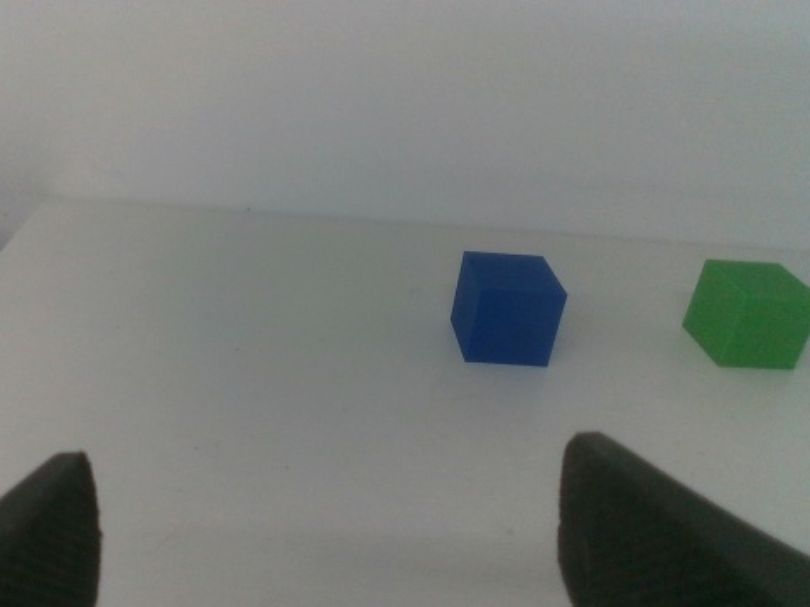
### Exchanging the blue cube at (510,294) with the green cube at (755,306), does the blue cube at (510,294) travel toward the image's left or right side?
right

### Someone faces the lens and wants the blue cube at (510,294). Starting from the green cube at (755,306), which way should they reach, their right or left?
right

